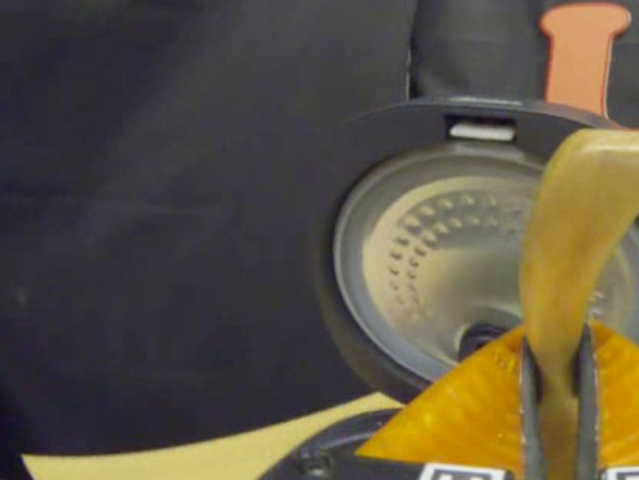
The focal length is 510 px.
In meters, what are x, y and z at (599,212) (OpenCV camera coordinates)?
(0.063, -0.006, 0.100)

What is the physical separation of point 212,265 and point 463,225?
2.533ft

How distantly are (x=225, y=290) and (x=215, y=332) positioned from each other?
0.098 metres

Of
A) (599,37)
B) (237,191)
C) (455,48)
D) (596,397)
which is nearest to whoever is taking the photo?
(596,397)

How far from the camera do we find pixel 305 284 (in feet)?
3.203

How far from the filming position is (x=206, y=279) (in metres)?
0.959

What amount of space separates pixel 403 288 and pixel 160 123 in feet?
2.374

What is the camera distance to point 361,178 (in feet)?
0.837

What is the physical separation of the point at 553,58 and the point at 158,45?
2.330 ft

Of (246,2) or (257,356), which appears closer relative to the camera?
(246,2)

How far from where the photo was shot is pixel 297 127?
88.5 cm

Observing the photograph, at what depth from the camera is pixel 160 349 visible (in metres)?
0.924

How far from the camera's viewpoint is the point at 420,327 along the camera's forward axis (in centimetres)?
29.9

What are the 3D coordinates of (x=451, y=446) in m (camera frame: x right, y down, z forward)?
(0.021, 0.049, 0.093)

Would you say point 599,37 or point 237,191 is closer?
point 599,37

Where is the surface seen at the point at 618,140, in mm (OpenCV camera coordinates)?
(65, -24, 92)

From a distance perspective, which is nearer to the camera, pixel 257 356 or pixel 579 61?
pixel 579 61

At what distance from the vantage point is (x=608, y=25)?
589 millimetres

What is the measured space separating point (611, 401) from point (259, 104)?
0.900m

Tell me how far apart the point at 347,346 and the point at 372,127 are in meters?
0.160

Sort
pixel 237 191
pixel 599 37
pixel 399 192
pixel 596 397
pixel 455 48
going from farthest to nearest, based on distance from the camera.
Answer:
pixel 237 191 → pixel 455 48 → pixel 599 37 → pixel 399 192 → pixel 596 397

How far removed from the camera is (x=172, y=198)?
906 millimetres

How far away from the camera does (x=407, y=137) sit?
0.224m
